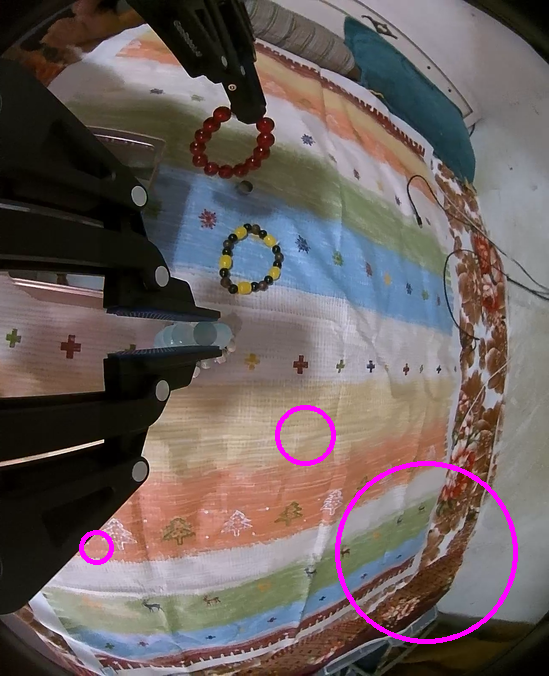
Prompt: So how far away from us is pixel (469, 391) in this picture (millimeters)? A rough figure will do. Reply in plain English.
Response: Roughly 529 millimeters from the viewpoint.

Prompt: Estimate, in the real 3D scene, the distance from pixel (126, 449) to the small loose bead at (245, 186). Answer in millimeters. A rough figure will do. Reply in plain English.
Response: Straight line: 288 millimeters.

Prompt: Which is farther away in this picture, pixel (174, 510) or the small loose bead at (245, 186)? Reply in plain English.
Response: The small loose bead at (245, 186), I'd say.

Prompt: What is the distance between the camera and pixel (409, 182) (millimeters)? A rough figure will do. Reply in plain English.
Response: 459 millimeters.

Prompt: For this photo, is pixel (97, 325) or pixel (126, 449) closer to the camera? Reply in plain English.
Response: Closer: pixel (126, 449)

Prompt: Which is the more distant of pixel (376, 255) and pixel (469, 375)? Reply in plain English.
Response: I'd go with pixel (469, 375).

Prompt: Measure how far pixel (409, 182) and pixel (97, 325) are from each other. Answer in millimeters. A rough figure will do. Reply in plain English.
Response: About 639 millimeters.

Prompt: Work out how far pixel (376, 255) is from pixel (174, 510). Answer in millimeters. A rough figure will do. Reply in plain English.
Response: Somewhere around 431 millimeters.

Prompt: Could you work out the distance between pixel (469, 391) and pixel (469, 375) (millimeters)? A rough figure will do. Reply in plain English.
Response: Just about 43 millimeters.

